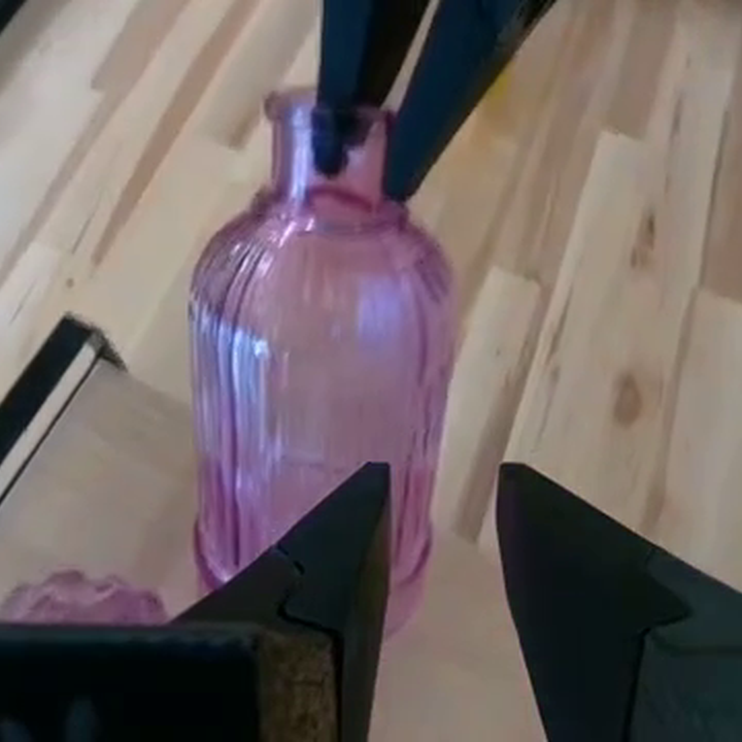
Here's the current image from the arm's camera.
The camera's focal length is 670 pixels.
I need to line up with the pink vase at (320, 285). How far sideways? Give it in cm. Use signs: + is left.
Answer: 2.4
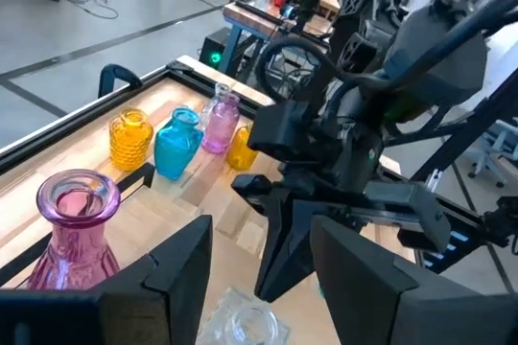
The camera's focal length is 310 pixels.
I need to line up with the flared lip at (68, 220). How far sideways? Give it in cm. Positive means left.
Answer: 8.0
